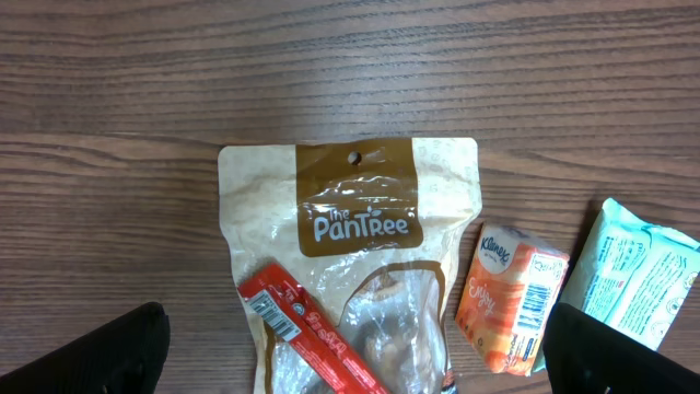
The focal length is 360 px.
Drawing a vertical divider line midway between the orange Kleenex tissue pack @ (518, 266) and the green wipes pack @ (628, 286), which side of it is the orange Kleenex tissue pack @ (518, 266) on, left or right? -> left
Were the green wipes pack @ (628, 286) swapped with the orange Kleenex tissue pack @ (518, 266), would the green wipes pack @ (628, 286) move toward the left side of the frame? -> yes
